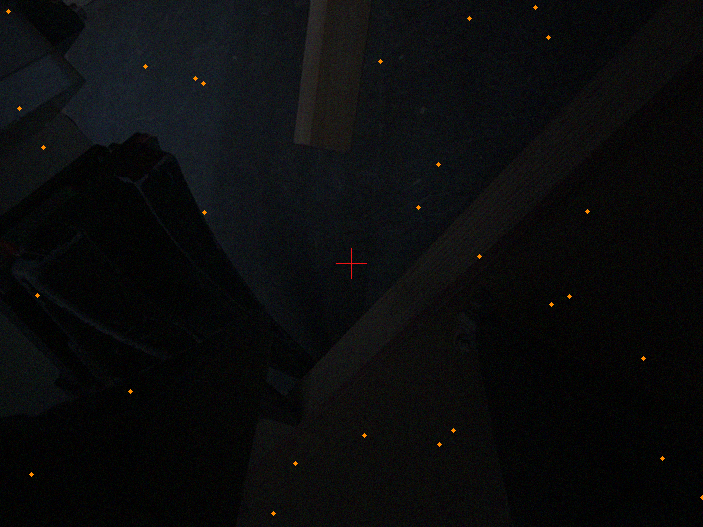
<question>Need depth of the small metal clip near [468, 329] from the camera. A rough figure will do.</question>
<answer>158 mm</answer>
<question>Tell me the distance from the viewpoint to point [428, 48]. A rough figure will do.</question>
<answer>179 mm</answer>
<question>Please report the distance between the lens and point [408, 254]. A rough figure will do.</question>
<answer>190 mm</answer>
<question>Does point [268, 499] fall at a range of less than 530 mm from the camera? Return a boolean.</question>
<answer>True</answer>
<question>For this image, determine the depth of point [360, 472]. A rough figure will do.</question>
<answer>203 mm</answer>
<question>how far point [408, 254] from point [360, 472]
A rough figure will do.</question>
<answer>96 mm</answer>
